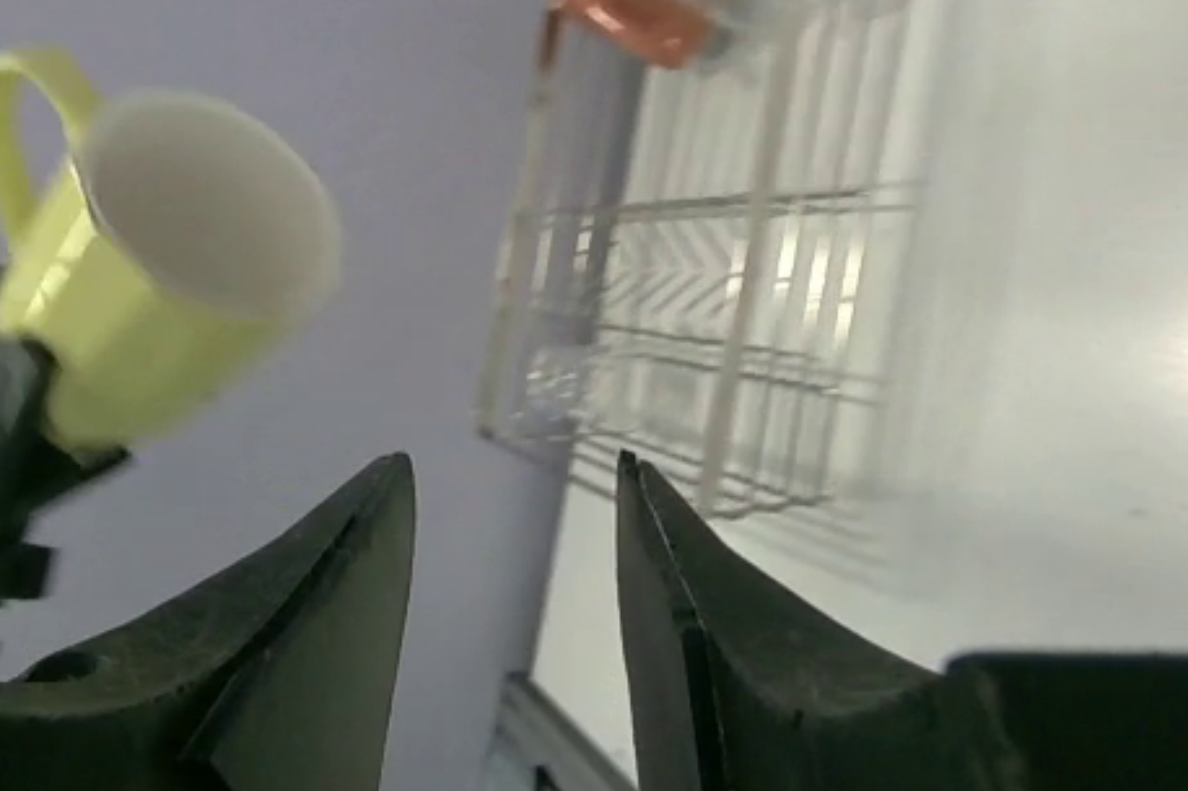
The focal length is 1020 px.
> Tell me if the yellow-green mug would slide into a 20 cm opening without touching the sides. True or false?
True.
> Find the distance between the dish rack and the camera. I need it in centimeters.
It's 72.2 cm away.
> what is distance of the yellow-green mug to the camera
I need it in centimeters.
Close to 28.5 cm.
